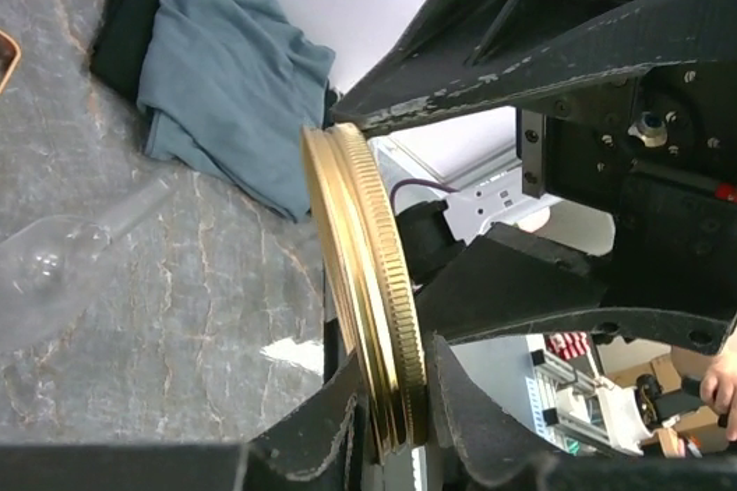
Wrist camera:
Question: In which direction and by how much should the end effector translate sideways to align with the round gold lid at (366, 271), in millimetres? A rough figure will do. Format: JSON Use signs: + is right.
Answer: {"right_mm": -6}

